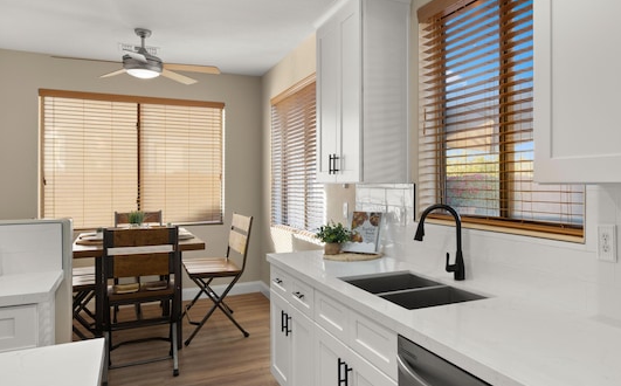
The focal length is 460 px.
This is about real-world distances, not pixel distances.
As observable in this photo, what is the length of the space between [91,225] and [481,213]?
4083 millimetres

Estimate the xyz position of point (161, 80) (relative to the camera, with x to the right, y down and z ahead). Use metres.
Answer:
(-1.59, -1.21, 5.05)

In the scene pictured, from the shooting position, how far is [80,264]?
464 centimetres

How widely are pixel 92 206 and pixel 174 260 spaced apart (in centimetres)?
213

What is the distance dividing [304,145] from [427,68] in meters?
1.95

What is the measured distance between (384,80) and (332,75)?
378 millimetres

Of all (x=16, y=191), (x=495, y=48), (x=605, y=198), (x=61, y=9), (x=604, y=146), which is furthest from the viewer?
(x=16, y=191)

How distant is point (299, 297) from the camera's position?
91.5 inches

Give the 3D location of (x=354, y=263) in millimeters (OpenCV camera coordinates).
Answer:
(244, 386, 2475)

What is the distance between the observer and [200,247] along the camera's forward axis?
3509 millimetres

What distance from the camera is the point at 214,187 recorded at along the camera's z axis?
5.33 m

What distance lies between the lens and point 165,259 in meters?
3.15

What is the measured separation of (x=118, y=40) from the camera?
161 inches

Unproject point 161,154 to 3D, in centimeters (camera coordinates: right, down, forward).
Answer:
(-162, -41, 512)

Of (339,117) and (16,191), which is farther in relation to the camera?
(16,191)

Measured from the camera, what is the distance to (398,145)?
8.36 ft

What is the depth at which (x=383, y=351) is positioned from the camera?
61.1 inches

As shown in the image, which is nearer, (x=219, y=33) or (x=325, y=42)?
(x=325, y=42)

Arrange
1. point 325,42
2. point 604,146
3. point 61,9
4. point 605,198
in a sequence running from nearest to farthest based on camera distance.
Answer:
point 604,146 → point 605,198 → point 325,42 → point 61,9

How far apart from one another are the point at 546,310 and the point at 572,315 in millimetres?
88

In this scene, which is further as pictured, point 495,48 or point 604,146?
point 495,48

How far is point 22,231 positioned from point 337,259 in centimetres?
158

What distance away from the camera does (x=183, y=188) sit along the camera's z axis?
5.18 meters
